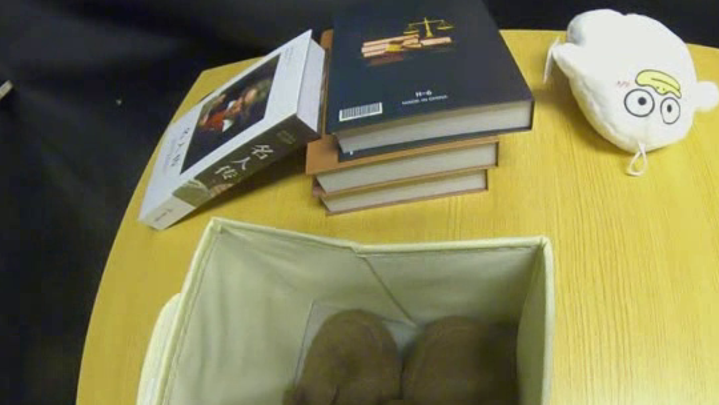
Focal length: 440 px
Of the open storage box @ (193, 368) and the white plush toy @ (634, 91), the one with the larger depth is the white plush toy.
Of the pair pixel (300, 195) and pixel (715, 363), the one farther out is pixel (300, 195).
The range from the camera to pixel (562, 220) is 383mm.
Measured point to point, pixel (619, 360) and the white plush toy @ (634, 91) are 291mm apart.
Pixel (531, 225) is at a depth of 390mm.
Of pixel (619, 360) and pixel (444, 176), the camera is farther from pixel (444, 176).
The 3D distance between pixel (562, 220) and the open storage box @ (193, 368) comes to 344mm.
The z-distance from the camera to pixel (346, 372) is 290mm.
